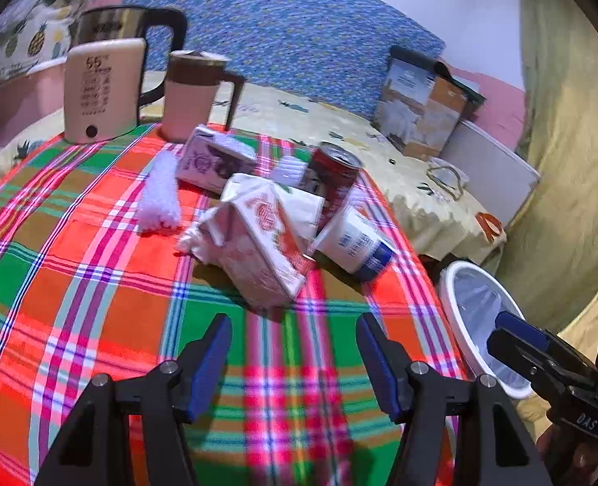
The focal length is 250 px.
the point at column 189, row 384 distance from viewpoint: 0.066 meters
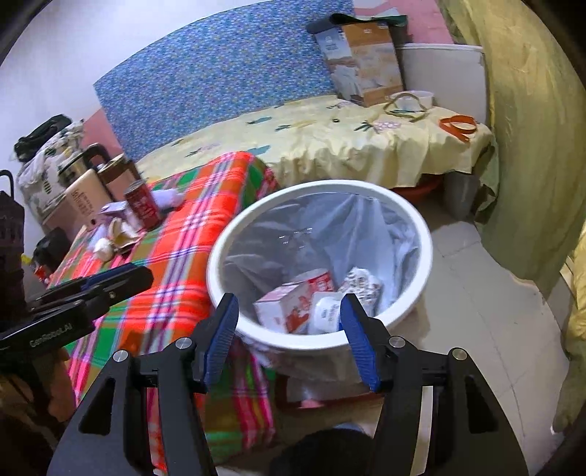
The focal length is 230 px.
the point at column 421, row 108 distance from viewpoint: 0.723 meters
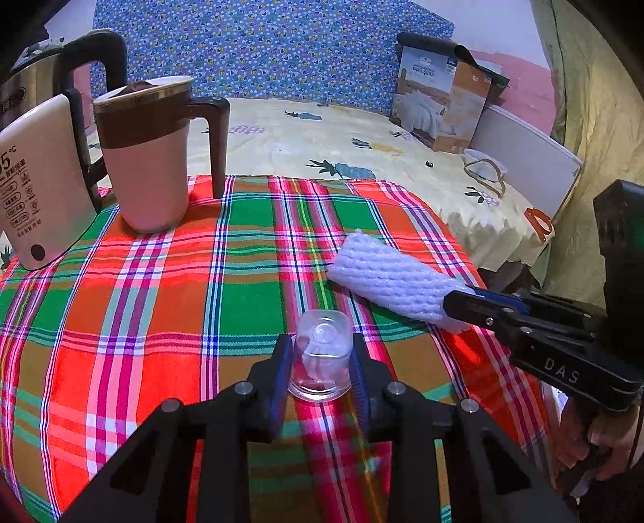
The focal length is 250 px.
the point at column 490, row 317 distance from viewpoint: 0.117 meters
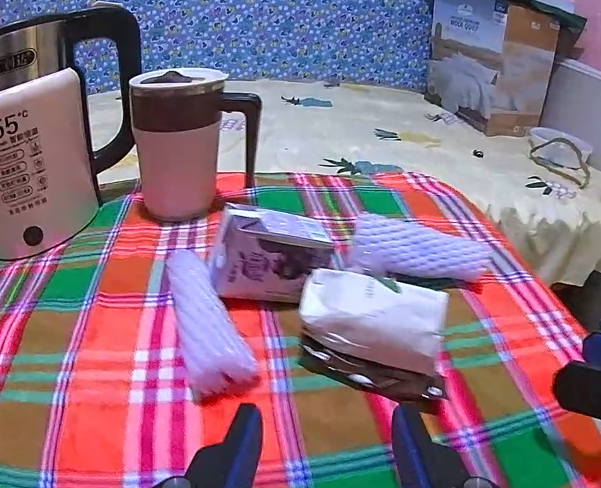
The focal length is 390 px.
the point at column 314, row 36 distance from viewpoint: 1.275 meters
